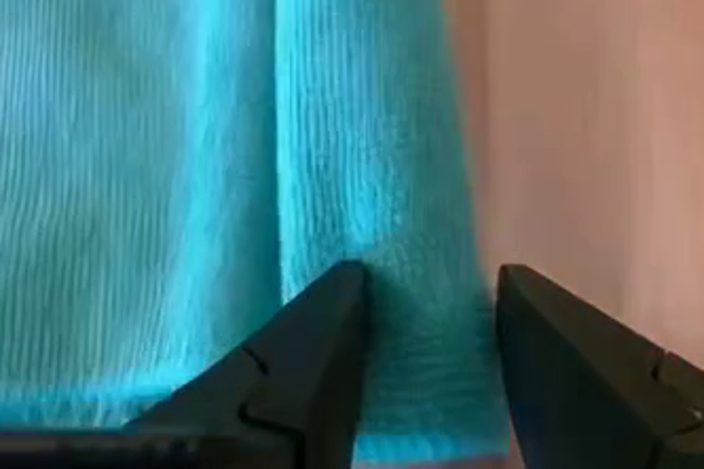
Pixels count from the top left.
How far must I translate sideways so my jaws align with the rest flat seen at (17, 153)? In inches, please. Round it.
Estimate: 3 inches left.
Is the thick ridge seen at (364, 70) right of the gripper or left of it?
I'm going with left.
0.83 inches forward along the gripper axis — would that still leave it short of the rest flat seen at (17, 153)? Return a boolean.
true
